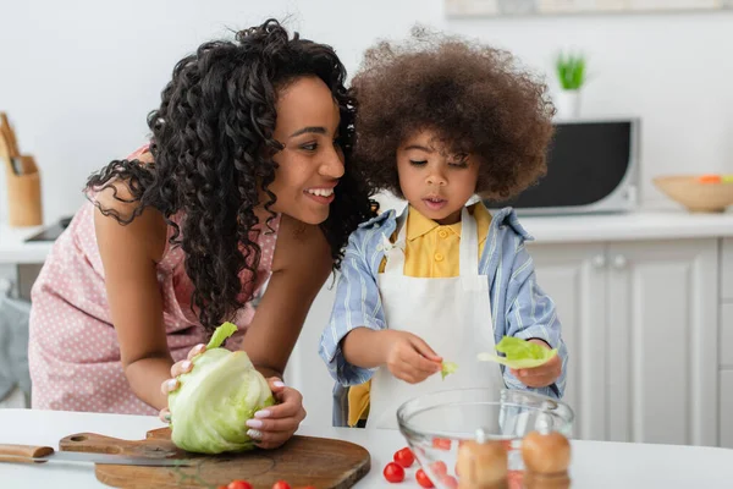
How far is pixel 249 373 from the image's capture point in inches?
48.8

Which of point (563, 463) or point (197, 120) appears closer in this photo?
point (563, 463)

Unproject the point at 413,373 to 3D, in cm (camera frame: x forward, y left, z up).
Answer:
(124, -6, -16)

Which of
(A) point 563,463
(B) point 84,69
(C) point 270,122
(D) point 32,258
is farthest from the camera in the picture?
(B) point 84,69

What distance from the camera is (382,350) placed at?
1.32 meters

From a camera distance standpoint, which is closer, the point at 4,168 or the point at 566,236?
the point at 566,236

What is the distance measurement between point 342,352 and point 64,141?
1.91m

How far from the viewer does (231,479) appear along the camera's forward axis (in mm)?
1144

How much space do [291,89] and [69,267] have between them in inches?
26.0

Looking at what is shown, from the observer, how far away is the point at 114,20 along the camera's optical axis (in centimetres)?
300

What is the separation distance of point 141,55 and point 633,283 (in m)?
1.60

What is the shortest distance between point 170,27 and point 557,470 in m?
2.39

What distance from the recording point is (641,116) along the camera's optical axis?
10.1 feet

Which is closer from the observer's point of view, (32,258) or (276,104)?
(276,104)

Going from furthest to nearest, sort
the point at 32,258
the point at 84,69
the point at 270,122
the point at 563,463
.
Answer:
1. the point at 84,69
2. the point at 32,258
3. the point at 270,122
4. the point at 563,463

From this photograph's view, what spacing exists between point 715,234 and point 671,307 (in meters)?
0.24

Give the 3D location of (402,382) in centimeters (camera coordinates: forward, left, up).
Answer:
(144, -5, -20)

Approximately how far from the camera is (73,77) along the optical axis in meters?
3.04

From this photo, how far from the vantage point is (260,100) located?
1413 millimetres

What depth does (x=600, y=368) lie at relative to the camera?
2730 millimetres

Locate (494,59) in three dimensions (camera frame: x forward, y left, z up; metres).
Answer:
(1.54, -0.20, 0.29)

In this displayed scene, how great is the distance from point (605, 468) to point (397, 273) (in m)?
0.46

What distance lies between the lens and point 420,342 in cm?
125
